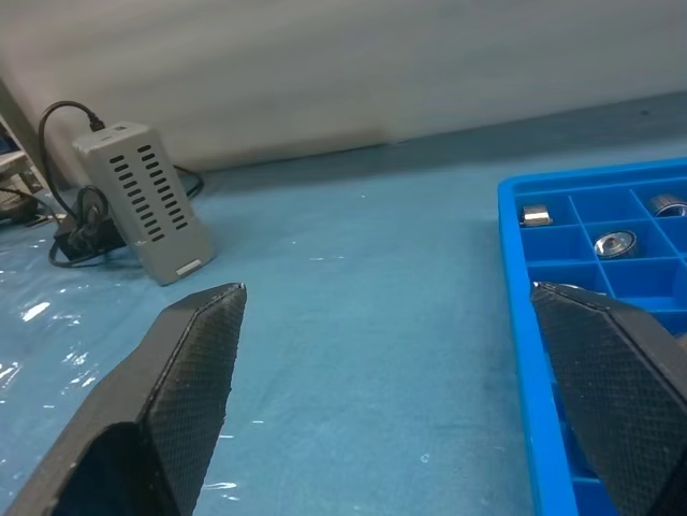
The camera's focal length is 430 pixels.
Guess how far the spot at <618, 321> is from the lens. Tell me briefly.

Close to 2.9 inches.

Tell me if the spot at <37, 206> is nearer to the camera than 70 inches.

yes

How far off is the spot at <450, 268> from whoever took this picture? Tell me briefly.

Maybe 15.7 inches.

